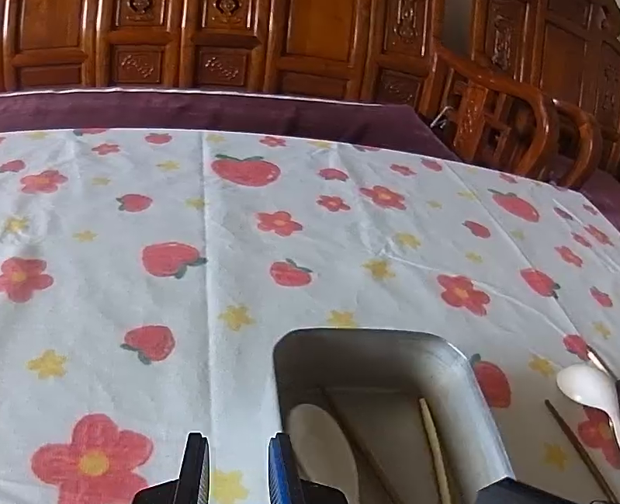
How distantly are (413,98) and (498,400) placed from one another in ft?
3.703

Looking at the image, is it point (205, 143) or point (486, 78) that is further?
point (486, 78)

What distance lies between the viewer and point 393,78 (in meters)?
1.266

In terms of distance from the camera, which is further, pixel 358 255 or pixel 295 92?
pixel 295 92

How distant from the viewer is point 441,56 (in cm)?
119.0

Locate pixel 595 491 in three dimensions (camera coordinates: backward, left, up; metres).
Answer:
(-0.272, -0.218, -0.160)

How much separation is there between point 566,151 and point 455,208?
570 mm

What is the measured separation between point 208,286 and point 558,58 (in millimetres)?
1477

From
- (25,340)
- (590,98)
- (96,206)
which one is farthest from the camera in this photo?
(590,98)

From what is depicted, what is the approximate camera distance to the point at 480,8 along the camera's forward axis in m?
1.235

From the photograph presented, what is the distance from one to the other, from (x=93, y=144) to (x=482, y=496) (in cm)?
56.1

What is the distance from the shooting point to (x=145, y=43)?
110.5 cm

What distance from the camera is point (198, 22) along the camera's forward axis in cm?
111.1

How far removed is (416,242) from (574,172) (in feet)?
2.011

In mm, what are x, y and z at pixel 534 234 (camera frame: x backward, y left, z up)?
(-581, -296, 33)

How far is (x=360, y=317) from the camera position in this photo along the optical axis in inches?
14.56

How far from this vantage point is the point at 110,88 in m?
1.069

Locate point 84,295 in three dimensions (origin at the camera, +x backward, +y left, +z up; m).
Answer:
(-0.327, 0.167, -0.029)

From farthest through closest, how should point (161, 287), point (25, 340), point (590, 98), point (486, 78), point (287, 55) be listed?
point (590, 98) > point (287, 55) > point (486, 78) > point (161, 287) > point (25, 340)

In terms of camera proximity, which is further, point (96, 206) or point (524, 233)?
point (524, 233)

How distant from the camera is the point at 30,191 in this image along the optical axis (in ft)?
1.430

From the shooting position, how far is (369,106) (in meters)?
1.233

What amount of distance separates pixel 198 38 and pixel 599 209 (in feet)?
3.510
